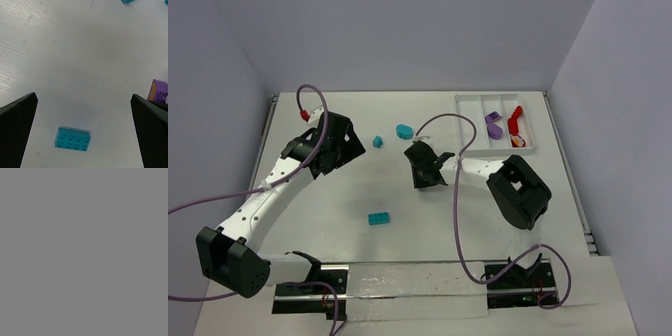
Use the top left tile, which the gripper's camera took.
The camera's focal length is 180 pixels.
- the long teal brick at column 73, row 138 how wide
In millimeters, please. Leave out the unit.
= 39
- Give the true size of the long teal brick at column 73, row 138 along its longest axis. In millimeters, please. Leave out the unit.
= 65
- From the camera, how far is the long teal brick at column 73, row 138 in millimeters? Leave out the unit.
= 328
